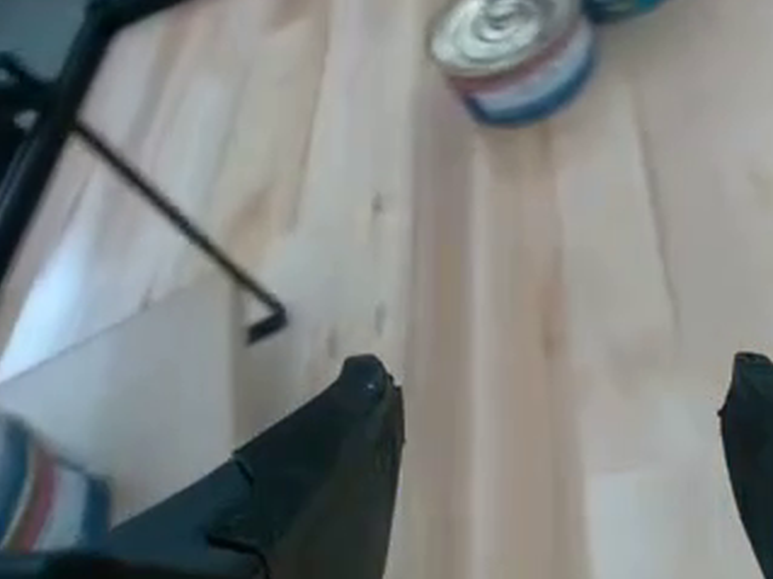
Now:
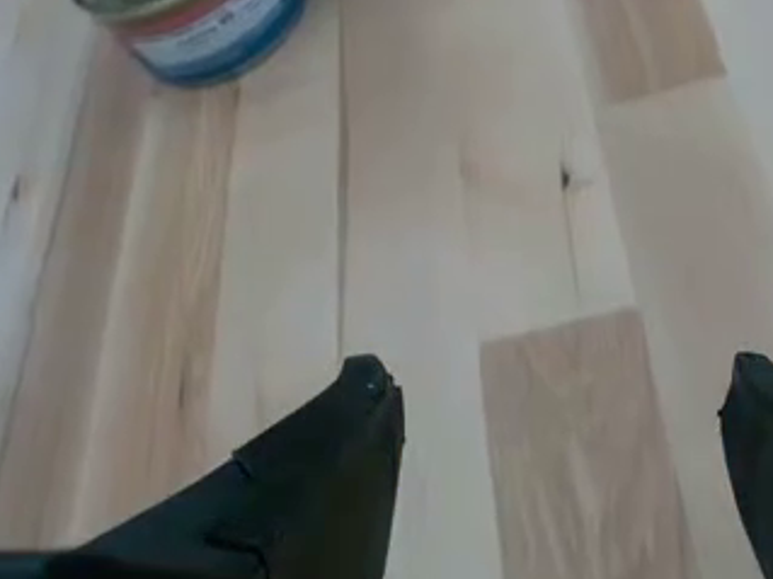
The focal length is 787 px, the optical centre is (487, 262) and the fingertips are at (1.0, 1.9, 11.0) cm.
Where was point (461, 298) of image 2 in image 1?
[766, 267]
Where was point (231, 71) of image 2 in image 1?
[544, 113]
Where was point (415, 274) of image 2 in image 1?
[724, 253]
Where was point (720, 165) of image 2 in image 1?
out of view
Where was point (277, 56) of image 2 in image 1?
[579, 101]
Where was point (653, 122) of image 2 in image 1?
out of view
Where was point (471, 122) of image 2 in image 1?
[752, 143]
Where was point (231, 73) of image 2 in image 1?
[543, 115]
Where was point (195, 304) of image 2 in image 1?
[544, 282]
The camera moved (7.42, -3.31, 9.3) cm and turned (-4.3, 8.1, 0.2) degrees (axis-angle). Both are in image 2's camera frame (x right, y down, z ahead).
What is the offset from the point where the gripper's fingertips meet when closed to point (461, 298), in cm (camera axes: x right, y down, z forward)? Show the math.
In image 1: (766, 267)
Lens distortion: small
Without the rotation = (766, 267) rotated by (4.3, -8.1, -0.2) degrees = (646, 208)
Shift in x = 646 - 461 = 185 px
Pixels from centre = 646 - 487 = 159 px
Depth = (focal length · move right - pixels from centre · move ahead) / shift = (787 · 7.42 - 159 · 9.3) / 185 = (5839.54 - 1478.7) / 185 = 4360.84 / 185 = 23.6 cm
Right of the camera = (x - centre x) · depth / focal length = (461 - 487) · 23.6 / 787 = -0.8 cm
Down from the camera = (y - centre y) · depth / focal length = (298 - 262) · 23.6 / 787 = 1.1 cm
From the fingertips = (right, down, depth) - fingertips = (-0.8, 1.1, 23.6) - (1.0, 1.9, 11.0) = (-1.8, -0.8, 12.6) cm
Between the fingers? no
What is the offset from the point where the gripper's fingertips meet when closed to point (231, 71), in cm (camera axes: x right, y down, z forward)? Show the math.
In image 1: (544, 113)
Lens distortion: small
Without the rotation = (544, 113) rotated by (4.3, -8.1, -0.2) degrees = (432, 51)
Shift in x = 432 - 231 = 201 px
Pixels from centre = 432 - 487 = -55 px
Depth = (focal length · move right - pixels from centre · move ahead) / shift = (787 · 7.42 - (-55) · 9.3) / 201 = (5839.54 - (-511.5)) / 201 = 6351.04 / 201 = 31.6 cm
Right of the camera = (x - centre x) · depth / focal length = (231 - 487) · 31.6 / 787 = -10.3 cm
Down from the camera = (y - centre y) · depth / focal length = (71 - 262) · 31.6 / 787 = -7.7 cm
From the fingertips = (right, down, depth) - fingertips = (-10.3, -7.7, 31.6) - (1.0, 1.9, 11.0) = (-11.3, -9.6, 20.6) cm
Between the fingers? no
